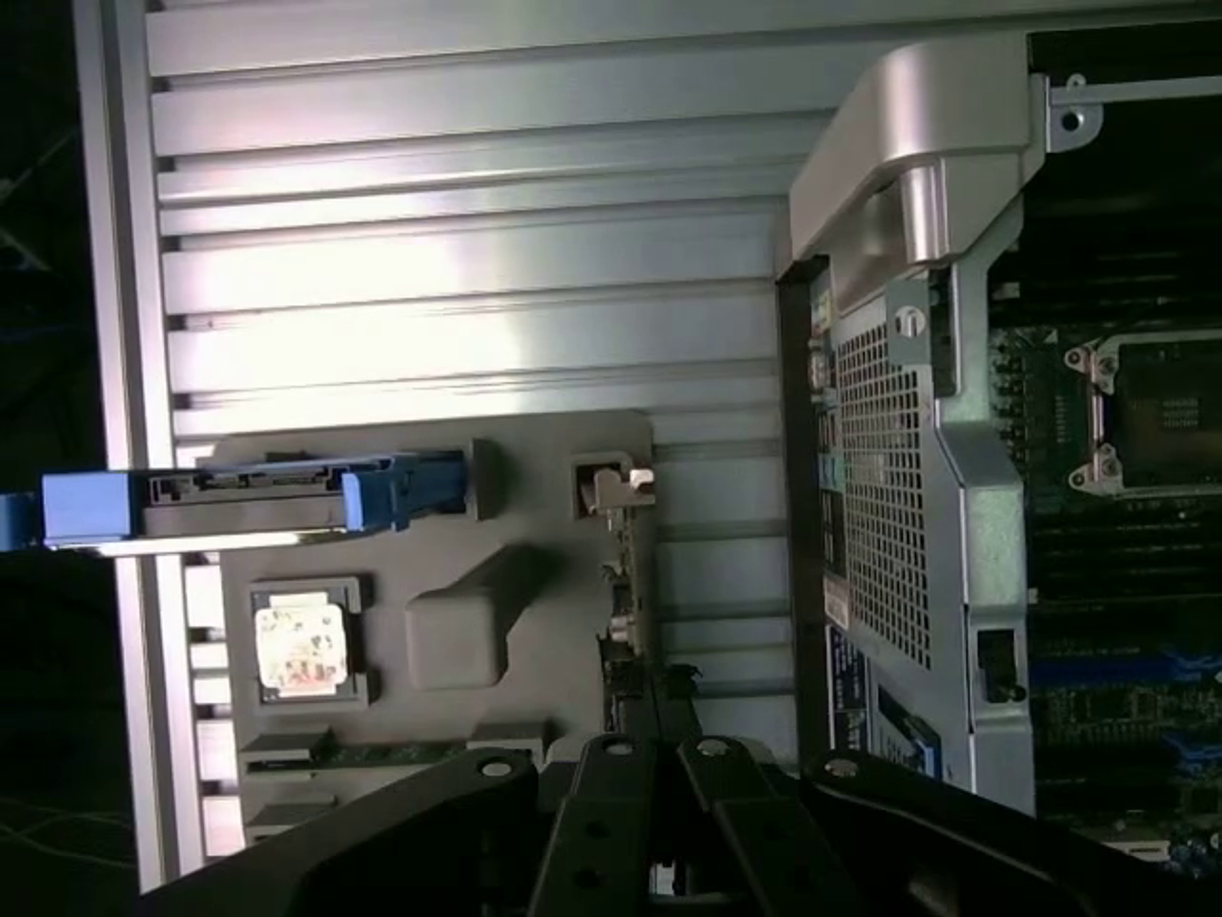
The distance from the camera to the processor chip at (298, 629) is 360 millimetres.
The width across the processor chip at (298, 629) works out to 44 millimetres.
